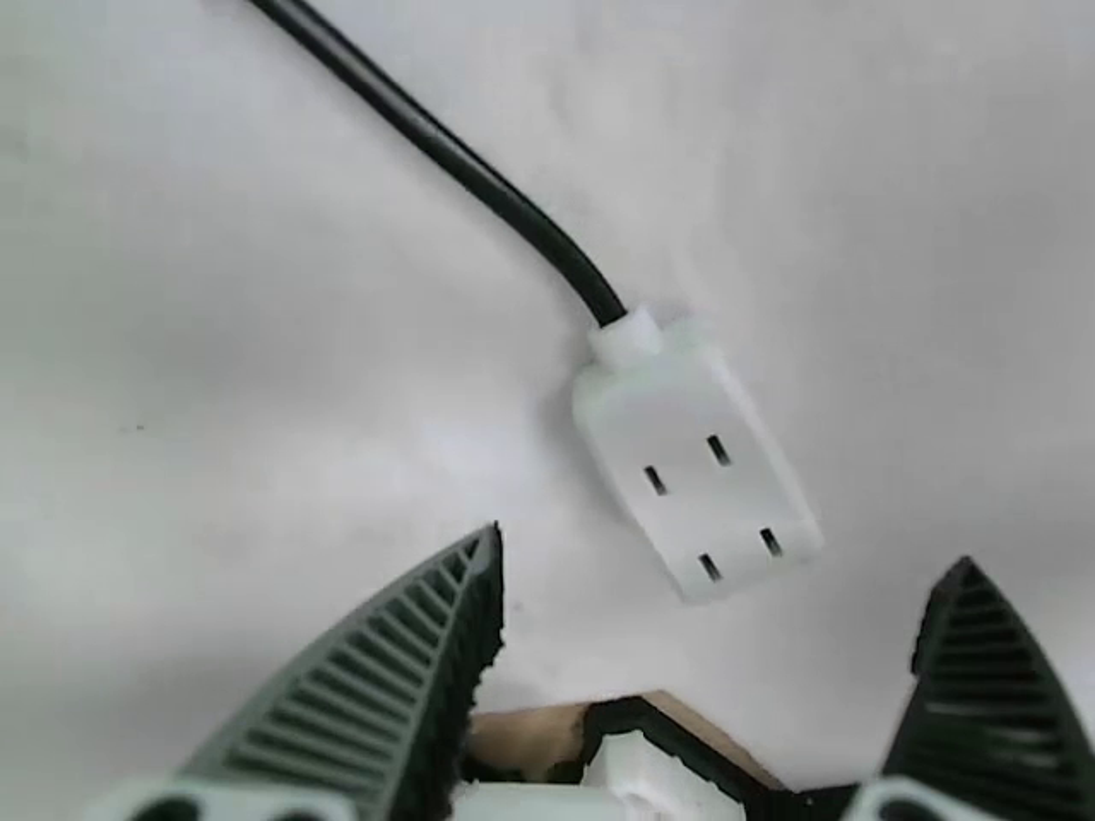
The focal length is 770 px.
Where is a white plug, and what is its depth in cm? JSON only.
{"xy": [686, 452], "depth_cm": 14.6}
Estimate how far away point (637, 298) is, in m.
0.138
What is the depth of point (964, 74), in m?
0.119
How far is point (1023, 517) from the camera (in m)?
0.161
